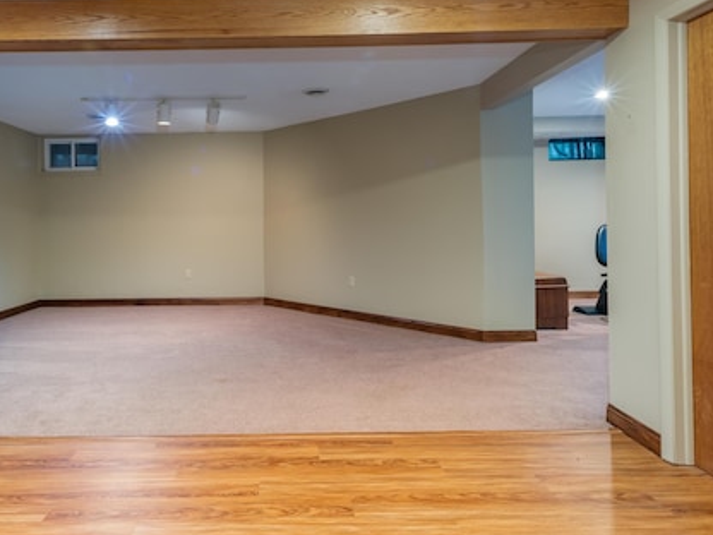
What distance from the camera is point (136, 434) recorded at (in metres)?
2.69

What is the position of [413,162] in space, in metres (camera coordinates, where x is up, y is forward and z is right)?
(1.08, 5.48, 0.56)

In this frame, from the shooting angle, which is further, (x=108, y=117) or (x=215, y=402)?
(x=108, y=117)

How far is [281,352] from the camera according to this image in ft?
14.9

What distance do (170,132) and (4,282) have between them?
275 cm

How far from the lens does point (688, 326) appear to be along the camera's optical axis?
257cm

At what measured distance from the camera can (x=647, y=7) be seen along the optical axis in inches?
102

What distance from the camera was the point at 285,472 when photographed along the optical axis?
2.37 meters

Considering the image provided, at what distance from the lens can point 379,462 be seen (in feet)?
8.26

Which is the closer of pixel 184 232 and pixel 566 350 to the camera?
pixel 566 350

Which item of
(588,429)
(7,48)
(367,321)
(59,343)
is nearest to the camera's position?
(7,48)

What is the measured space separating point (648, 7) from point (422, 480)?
2.35m

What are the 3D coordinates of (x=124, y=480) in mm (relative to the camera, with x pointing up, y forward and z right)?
(-905, 2217, -993)

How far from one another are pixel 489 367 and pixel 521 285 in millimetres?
1230

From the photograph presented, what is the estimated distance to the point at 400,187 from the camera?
18.5 ft

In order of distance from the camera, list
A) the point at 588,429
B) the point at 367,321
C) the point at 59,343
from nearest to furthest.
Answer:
the point at 588,429
the point at 59,343
the point at 367,321

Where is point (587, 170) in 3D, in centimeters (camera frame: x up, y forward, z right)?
(134, 766, 308)

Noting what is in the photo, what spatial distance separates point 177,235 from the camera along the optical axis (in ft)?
22.9

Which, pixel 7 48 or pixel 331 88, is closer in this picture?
pixel 7 48

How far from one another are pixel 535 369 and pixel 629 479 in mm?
1747

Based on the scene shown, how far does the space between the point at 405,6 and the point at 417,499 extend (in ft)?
7.30

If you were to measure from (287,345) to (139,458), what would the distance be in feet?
7.92

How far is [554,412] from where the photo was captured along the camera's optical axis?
3.27 m
